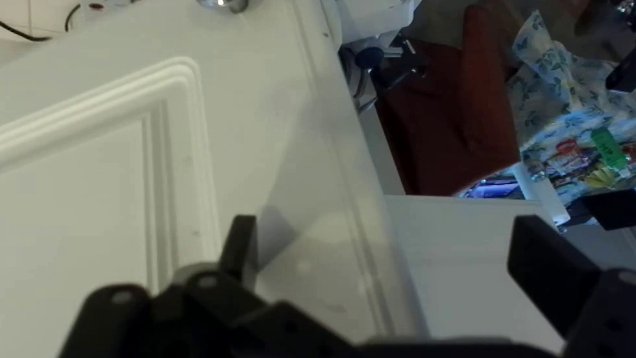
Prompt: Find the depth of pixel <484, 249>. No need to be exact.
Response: 54 centimetres

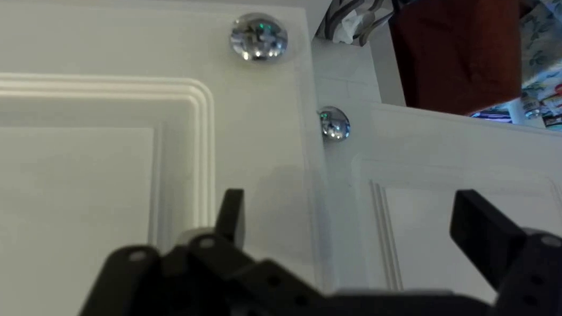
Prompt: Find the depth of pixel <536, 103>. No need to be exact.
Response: 161 centimetres

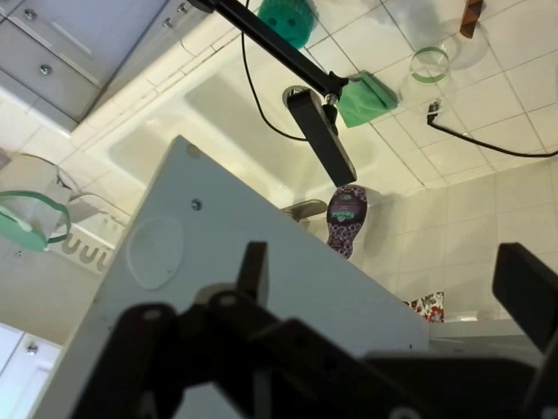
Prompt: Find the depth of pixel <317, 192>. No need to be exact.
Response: 121 centimetres

